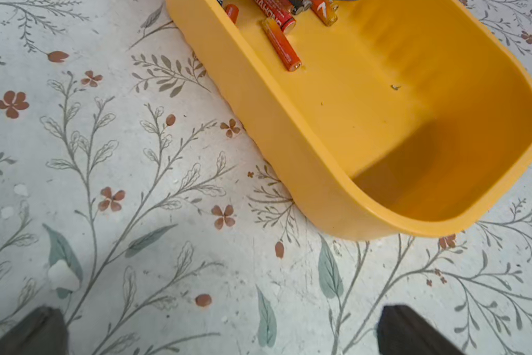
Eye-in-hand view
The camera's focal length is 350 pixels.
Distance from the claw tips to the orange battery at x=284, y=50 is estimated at 18.8 centimeters.
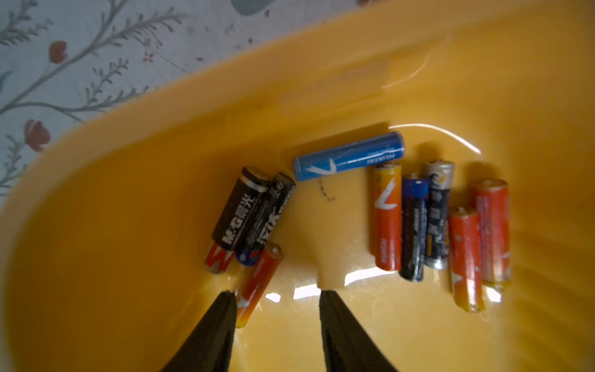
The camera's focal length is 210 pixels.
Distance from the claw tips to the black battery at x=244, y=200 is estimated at 4.7 centimeters.
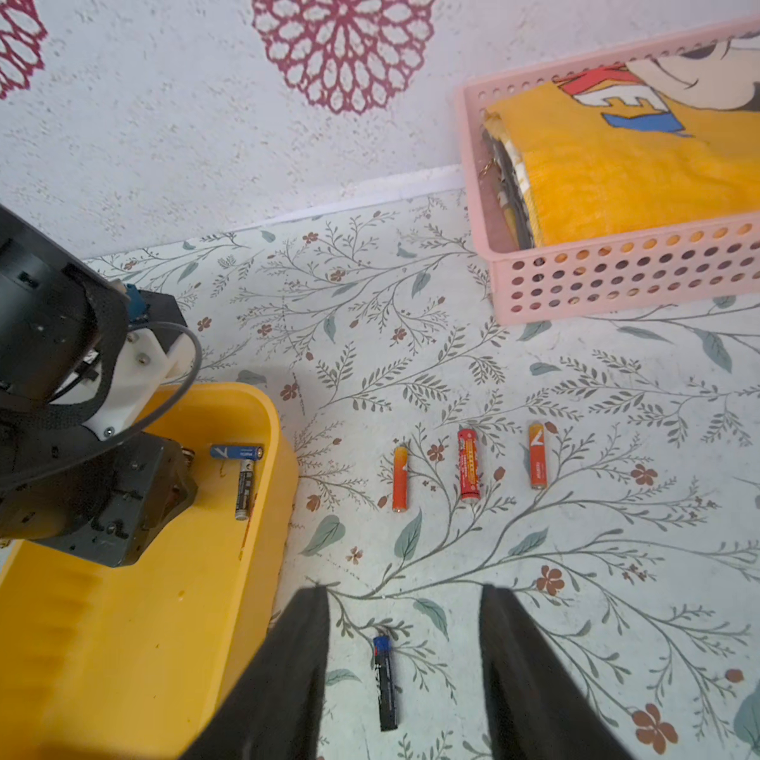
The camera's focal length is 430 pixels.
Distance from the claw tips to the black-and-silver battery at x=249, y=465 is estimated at 27.0 centimeters.
